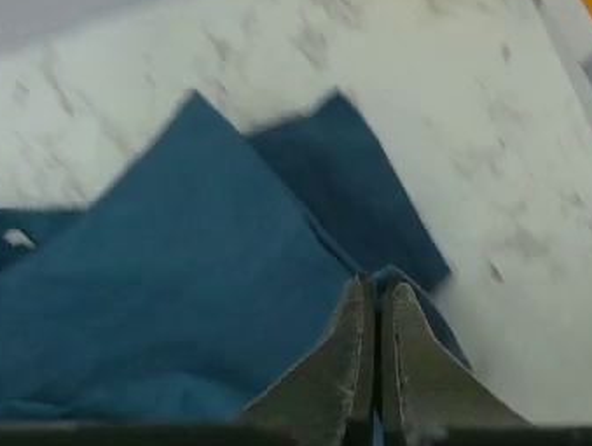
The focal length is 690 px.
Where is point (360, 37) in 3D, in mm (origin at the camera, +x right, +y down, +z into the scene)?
(53, -151, 550)

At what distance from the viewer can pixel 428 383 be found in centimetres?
8.8

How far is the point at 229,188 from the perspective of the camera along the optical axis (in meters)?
0.469

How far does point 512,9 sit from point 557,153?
13.2cm

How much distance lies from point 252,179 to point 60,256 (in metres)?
0.146

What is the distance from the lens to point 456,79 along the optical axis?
0.502 metres

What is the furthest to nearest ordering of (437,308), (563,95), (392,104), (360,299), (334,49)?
(334,49) > (392,104) > (563,95) > (437,308) > (360,299)

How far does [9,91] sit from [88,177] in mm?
146

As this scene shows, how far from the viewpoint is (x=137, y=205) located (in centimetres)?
48.3

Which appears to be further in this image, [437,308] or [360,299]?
[437,308]

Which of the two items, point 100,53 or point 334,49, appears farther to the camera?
point 100,53

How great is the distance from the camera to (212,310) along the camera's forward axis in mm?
459

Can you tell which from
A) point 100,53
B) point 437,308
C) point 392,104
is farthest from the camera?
point 100,53

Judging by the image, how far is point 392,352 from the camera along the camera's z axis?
0.102m

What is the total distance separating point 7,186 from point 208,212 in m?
0.236

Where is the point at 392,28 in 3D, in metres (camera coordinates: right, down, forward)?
(0.078, -0.156, 0.542)

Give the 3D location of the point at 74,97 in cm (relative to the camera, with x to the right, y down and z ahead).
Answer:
(-19.4, -11.2, 63.3)

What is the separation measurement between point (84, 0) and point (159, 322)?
33.0 cm

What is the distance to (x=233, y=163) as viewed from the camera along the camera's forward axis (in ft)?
1.540

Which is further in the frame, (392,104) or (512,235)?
(392,104)

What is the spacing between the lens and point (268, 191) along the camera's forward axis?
1.500 feet

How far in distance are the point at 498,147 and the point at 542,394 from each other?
0.172 metres

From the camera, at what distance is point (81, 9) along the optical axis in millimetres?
646
